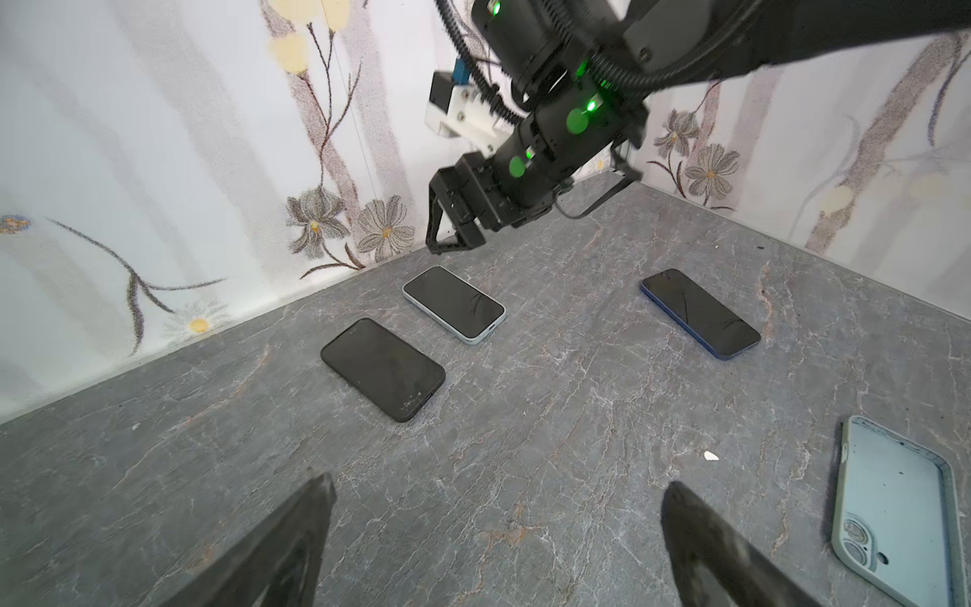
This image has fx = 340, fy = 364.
measured fingertip distance to the pale grey phone case at <895, 519>	40.1 cm
measured fingertip distance to the dark phone at <696, 310>	44.5 cm
